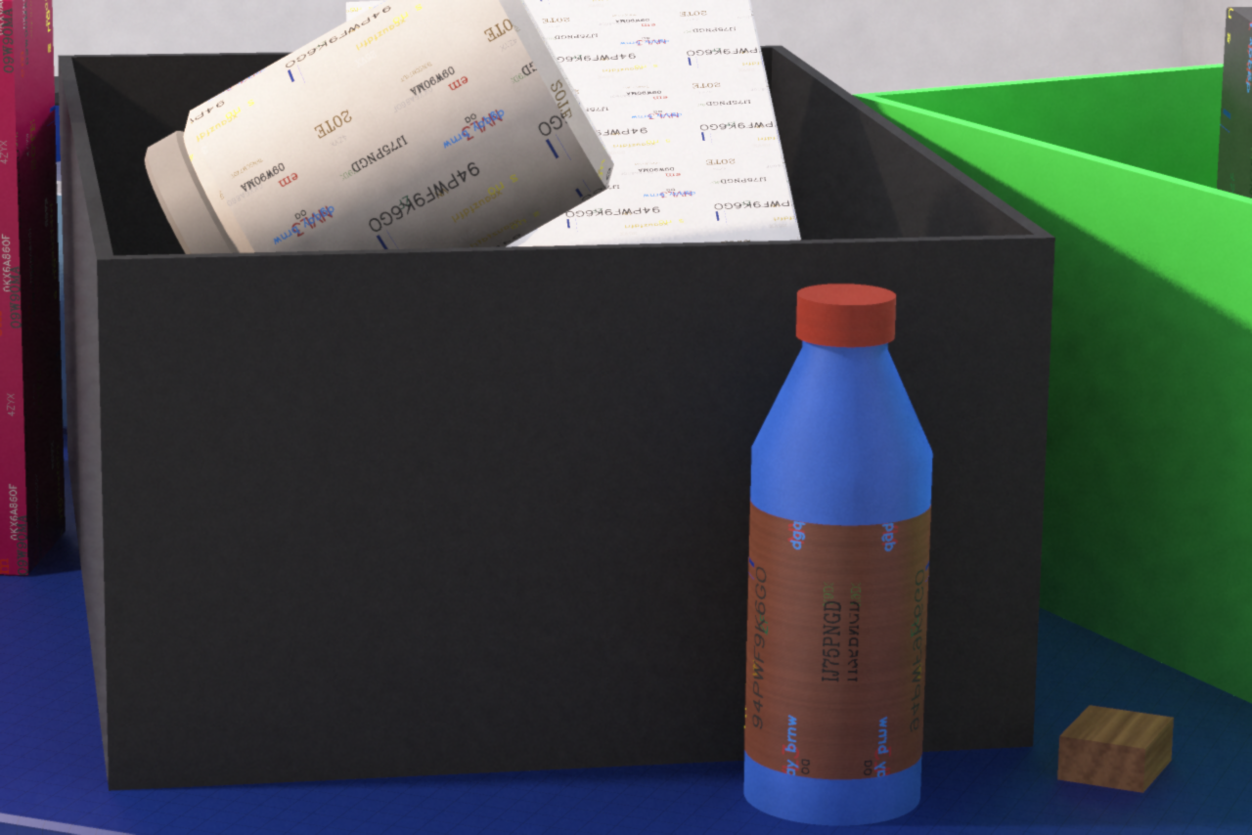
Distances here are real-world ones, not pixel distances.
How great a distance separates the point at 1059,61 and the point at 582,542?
4.286m

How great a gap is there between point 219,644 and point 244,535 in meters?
0.036

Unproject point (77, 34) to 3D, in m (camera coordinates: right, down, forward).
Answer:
(-0.711, -0.497, 4.789)

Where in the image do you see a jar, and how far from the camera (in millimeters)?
[387,139], 1163 millimeters

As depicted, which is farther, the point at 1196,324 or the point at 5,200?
the point at 5,200

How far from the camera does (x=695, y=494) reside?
1167 mm

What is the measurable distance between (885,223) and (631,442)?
236mm

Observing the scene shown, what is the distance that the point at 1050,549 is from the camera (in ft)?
4.421

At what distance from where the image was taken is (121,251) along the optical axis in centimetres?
151.5

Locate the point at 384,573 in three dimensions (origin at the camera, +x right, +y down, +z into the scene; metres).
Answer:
(-0.075, 0.049, 1.155)

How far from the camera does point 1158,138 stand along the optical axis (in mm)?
1500

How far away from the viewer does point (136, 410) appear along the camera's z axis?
112.8 cm

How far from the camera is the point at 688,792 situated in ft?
3.814

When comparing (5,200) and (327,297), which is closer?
(327,297)

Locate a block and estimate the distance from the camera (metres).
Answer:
(1115, 748), 1.168 metres

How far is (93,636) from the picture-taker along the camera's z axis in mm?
1264

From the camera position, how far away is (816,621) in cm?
112.0

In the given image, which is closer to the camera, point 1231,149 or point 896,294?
point 896,294

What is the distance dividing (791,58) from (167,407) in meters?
0.461
